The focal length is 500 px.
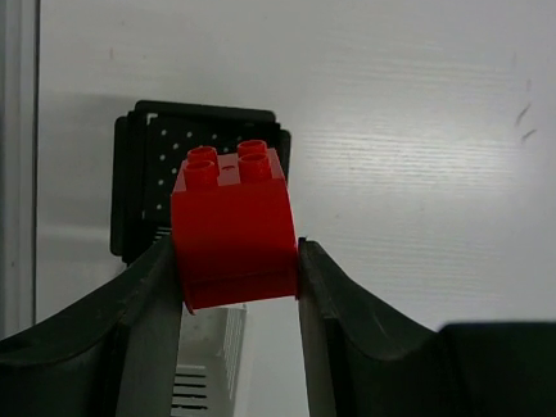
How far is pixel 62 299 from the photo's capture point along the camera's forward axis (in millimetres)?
349

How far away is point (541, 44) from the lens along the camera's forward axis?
37.4cm

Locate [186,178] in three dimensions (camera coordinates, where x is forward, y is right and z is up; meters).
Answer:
(0.142, -0.026, 0.008)

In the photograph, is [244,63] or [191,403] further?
[244,63]

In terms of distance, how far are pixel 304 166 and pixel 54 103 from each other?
17.6 cm

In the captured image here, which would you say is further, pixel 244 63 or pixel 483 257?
pixel 483 257

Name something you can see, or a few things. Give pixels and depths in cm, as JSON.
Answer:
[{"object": "red brick", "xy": [234, 225], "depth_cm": 13.7}]

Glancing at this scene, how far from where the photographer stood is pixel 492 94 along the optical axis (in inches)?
14.76

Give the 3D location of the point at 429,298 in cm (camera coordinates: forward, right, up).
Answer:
(39.3, 11.7, -6.9)

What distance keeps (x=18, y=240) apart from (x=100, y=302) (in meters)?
0.289

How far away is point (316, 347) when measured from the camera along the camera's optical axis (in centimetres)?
9.8

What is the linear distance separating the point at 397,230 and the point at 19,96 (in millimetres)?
284

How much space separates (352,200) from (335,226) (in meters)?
0.022

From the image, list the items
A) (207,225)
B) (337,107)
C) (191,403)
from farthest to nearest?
(337,107) → (191,403) → (207,225)

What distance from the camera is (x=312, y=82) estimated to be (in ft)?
1.156

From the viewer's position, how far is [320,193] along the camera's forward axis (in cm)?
36.6

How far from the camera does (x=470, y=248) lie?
0.392 metres

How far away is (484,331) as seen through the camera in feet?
0.113
